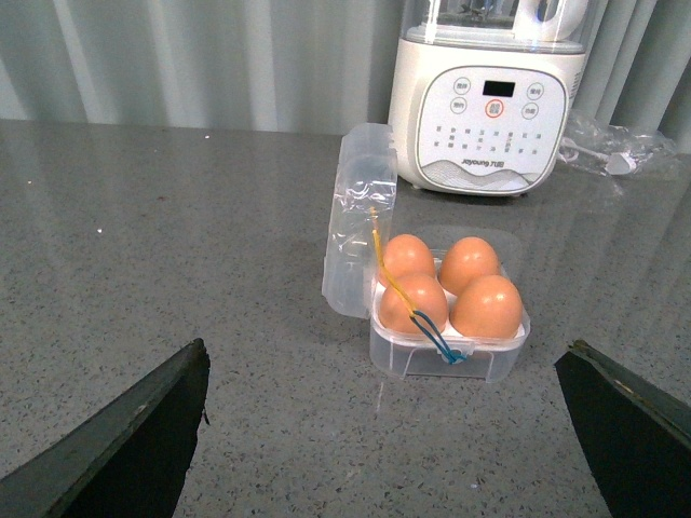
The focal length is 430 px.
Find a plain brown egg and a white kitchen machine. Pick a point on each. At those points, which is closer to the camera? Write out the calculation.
Plain brown egg: at (423, 288), depth: about 26.6 cm
White kitchen machine: at (488, 76), depth: about 43.2 cm
Compare the depths: 26.6 < 43.2
Closer to the camera: plain brown egg
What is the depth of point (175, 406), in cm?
8.2
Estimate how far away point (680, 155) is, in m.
0.746
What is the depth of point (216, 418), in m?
0.244
